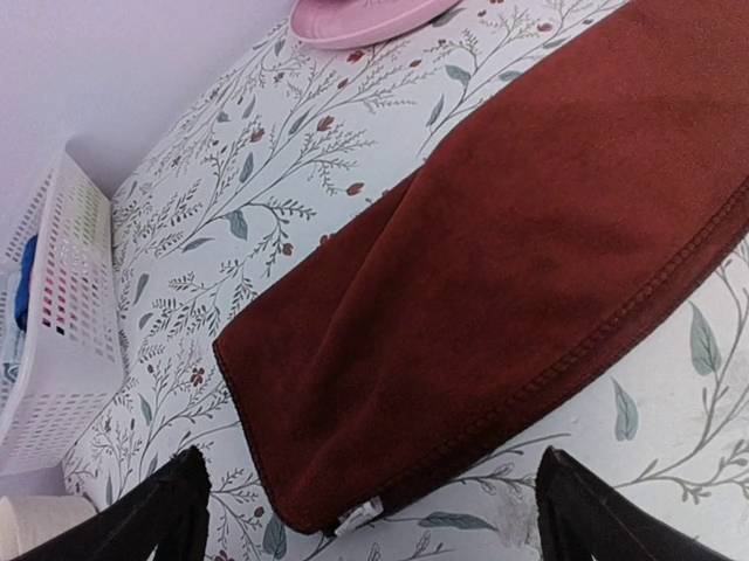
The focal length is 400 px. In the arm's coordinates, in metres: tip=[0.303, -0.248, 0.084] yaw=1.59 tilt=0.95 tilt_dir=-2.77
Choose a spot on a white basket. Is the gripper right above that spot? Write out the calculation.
White basket: pixel (71, 373)
Going straight down, the gripper lands at: (449, 461)
Error right in the picture ≈ -0.256 m
Error up in the picture ≈ 0.037 m
Picture right, in the arm's axes = (cos(yaw), sin(yaw)) = (cos(1.59), sin(1.59)) = (-0.019, 1.000)
Picture up, in the arm's axes = (-sin(yaw), cos(yaw)) = (-1.000, -0.019)
Move = error right × picture right + error up × picture up = -0.256 × (-0.019, 1.000) + 0.037 × (-1.000, -0.019) = (-0.032, -0.257) m
Target = tip + move = (0.303, -0.248) + (-0.032, -0.257) = (0.271, -0.505) m
Distance to move = √((-0.032)² + (-0.257)²) = 0.259 m
Lined up (within 0.02 m)? 0.259 ≥ 0.02, so no
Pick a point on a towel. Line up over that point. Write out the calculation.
Towel: pixel (574, 210)
Going straight down, the gripper lands at: (449, 461)
Error right in the picture ≈ 0.069 m
Error up in the picture ≈ 0.104 m
Picture right, in the arm's axes = (cos(yaw), sin(yaw)) = (cos(1.59), sin(1.59)) = (-0.019, 1.000)
Picture up, in the arm's axes = (-sin(yaw), cos(yaw)) = (-1.000, -0.019)
Move = error right × picture right + error up × picture up = 0.069 × (-0.019, 1.000) + 0.104 × (-1.000, -0.019) = (-0.105, 0.067) m
Target = tip + move = (0.303, -0.248) + (-0.105, 0.067) = (0.198, -0.181) m
Distance to move = √((-0.105)² + 0.067²) = 0.125 m
Lined up already (within 0.02 m)? 0.125 ≥ 0.02, so no
